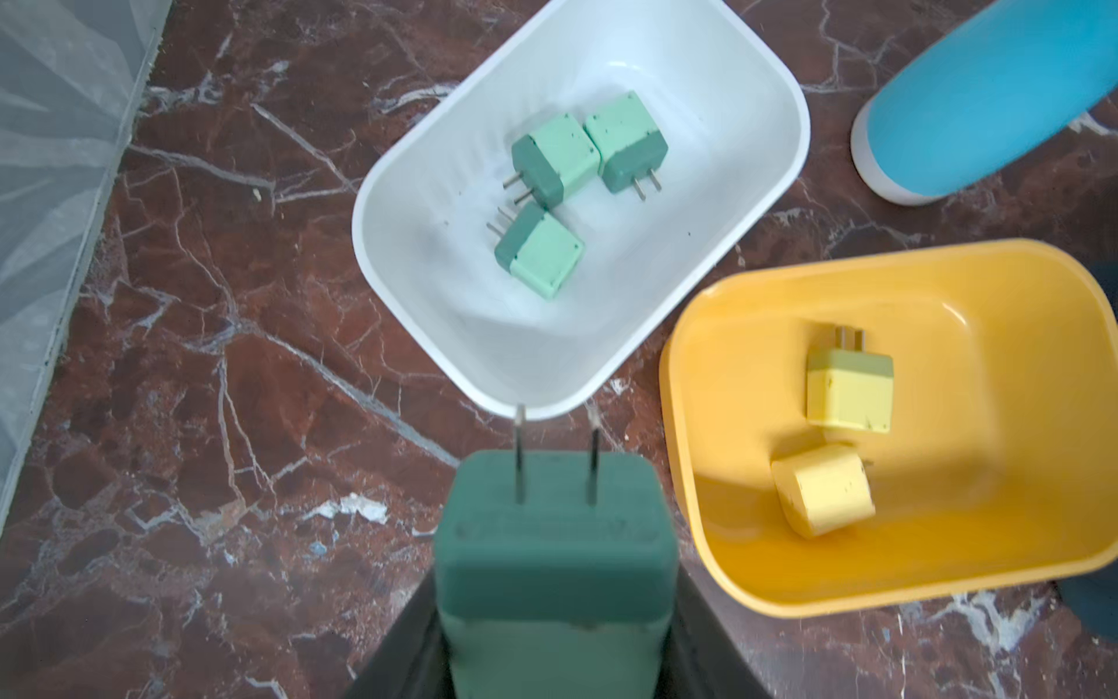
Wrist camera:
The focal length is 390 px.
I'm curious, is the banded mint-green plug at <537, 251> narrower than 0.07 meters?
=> yep
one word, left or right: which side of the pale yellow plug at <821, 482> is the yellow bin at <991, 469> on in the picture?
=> right
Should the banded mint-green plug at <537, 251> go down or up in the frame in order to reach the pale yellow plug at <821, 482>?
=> down
